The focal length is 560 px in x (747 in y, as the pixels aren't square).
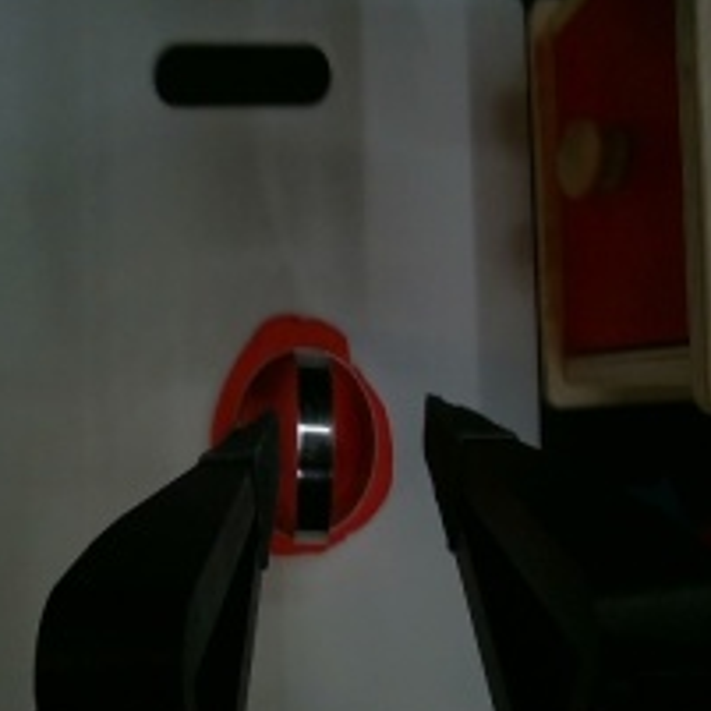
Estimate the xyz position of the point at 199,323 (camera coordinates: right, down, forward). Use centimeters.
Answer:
(-7.2, -1.1, 25.3)

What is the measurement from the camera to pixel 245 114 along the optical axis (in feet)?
0.850

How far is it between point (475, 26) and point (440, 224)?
0.252 ft

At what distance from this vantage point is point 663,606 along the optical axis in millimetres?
73

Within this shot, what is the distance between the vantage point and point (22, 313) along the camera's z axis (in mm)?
240

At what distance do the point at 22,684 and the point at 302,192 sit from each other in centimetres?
21.1

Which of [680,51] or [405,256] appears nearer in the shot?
[680,51]

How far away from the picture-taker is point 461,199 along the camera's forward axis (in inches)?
10.84

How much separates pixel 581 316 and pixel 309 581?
0.156 metres

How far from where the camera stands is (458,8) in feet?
0.910

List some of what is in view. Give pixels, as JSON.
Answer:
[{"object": "cutter", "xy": [320, 443]}]

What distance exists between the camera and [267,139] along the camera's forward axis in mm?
260

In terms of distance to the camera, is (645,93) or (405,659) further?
(405,659)

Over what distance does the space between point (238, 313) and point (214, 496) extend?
167 millimetres

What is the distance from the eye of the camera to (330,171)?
26.5 cm

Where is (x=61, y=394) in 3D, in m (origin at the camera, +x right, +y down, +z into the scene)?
(-0.133, 0.013, 0.242)

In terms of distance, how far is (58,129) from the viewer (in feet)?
0.802

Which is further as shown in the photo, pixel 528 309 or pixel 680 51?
pixel 528 309
